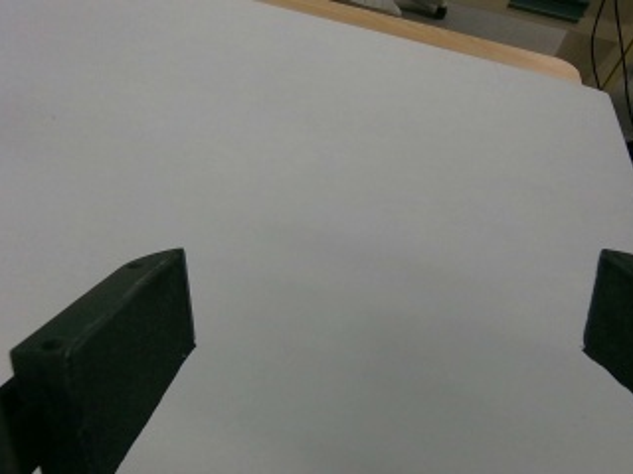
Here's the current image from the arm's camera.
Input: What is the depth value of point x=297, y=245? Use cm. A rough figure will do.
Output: Point x=297, y=245 sits about 21cm away.
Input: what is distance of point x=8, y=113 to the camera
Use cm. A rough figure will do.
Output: Estimated at 25cm.
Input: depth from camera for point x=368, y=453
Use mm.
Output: The depth is 147mm.
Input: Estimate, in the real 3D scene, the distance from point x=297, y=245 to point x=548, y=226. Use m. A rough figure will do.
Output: Approximately 0.14m.
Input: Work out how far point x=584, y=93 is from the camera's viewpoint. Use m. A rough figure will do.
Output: The camera is 0.33m from point x=584, y=93.
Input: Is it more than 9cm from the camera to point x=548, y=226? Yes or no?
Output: yes
